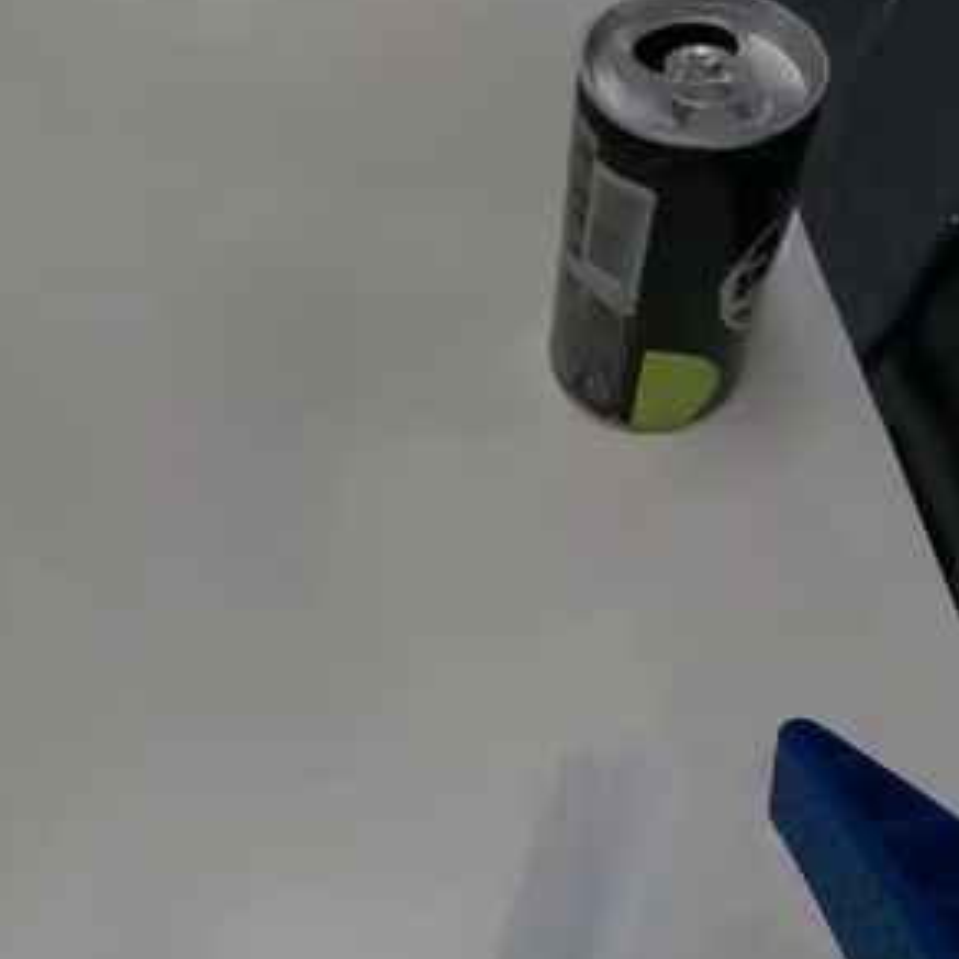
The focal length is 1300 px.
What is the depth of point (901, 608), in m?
0.31
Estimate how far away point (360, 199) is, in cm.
40.9
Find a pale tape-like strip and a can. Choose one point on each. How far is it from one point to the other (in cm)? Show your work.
Pale tape-like strip: pixel (568, 927), depth ≈ 27.4 cm
Can: pixel (683, 222), depth ≈ 28.1 cm
Offset across the image ≈ 15.3 cm
Depth offset = 28.1 - 27.4 = 0.7 cm
Straight-line distance = sqrt(offset across the image^2 + depth offset^2) = sqrt(15.3^2 + 0.7^2) = 15.3 cm
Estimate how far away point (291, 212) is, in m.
0.41
